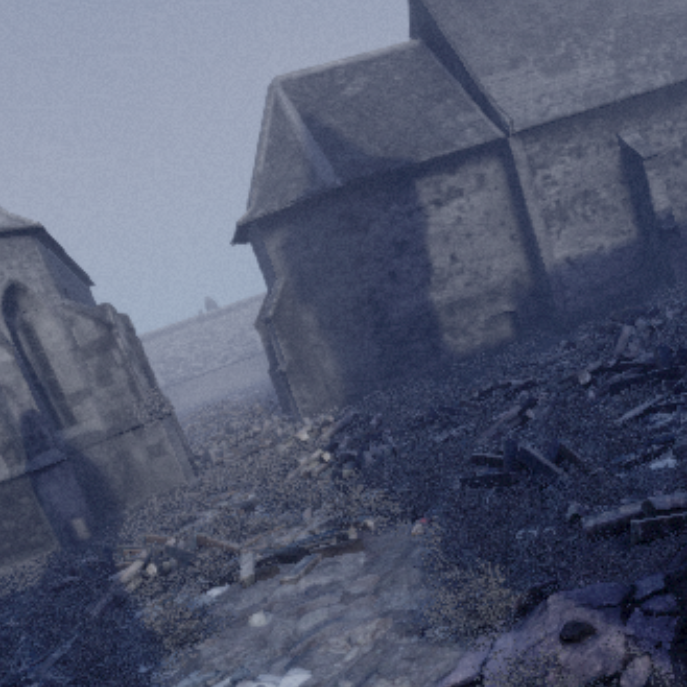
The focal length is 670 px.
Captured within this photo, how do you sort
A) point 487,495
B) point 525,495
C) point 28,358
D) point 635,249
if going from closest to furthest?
1. point 525,495
2. point 487,495
3. point 28,358
4. point 635,249

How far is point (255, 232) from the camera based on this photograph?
82.6ft

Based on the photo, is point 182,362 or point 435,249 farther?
point 182,362

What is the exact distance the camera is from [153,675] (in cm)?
689

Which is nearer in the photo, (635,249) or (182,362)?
(635,249)

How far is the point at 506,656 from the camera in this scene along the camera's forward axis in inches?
186

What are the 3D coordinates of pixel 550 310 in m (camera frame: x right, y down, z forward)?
(7.48, -1.05, 24.15)

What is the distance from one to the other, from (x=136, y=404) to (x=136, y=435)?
81 cm

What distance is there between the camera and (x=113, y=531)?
14.8 metres

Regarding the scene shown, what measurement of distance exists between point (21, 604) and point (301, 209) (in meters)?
15.3

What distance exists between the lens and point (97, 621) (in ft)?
30.6

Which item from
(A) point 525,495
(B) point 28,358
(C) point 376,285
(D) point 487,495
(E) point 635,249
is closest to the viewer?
(A) point 525,495

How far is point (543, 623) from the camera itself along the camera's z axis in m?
4.74

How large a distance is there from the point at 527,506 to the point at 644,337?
9060mm

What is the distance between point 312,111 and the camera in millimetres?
24749

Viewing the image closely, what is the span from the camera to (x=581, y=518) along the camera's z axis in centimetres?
636

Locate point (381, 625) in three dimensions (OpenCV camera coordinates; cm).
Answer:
(38, 286, 636)

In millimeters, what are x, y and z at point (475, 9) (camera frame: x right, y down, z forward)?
(4936, -11894, 26702)

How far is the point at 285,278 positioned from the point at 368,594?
1762 centimetres

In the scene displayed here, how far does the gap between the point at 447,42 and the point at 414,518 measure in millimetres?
20921

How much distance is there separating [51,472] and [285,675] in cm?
1028

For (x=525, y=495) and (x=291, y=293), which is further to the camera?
(x=291, y=293)

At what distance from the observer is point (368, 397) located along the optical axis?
2330cm
